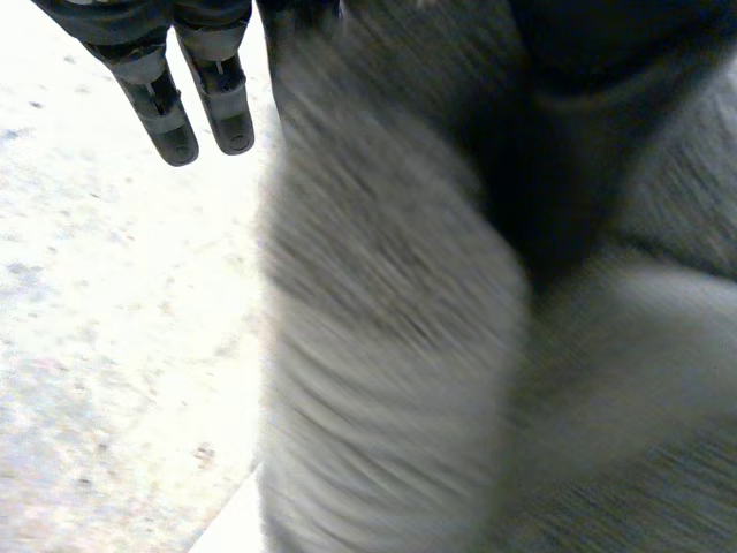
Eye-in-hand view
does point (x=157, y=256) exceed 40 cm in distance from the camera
yep
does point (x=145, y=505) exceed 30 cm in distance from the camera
yep
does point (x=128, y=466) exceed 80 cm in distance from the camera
nope
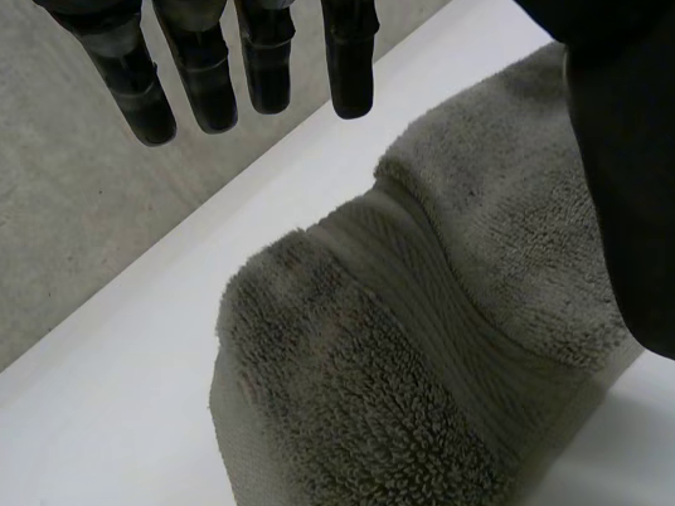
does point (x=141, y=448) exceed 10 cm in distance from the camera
yep
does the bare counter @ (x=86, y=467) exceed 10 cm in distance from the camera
yep
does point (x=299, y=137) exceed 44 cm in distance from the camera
yep
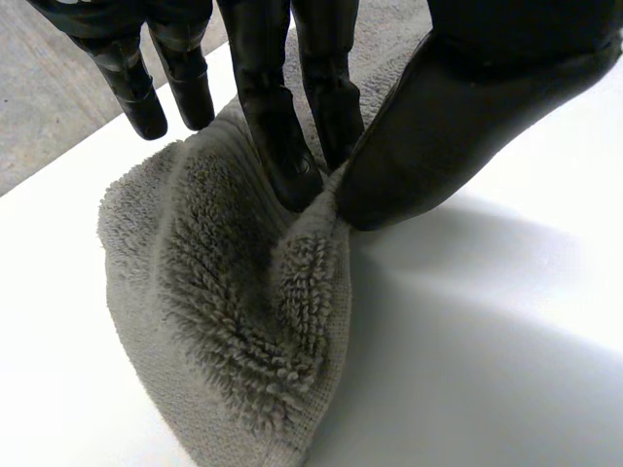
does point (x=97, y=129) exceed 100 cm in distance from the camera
nope
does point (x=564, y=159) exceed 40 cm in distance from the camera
nope
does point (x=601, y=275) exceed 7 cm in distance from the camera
yep
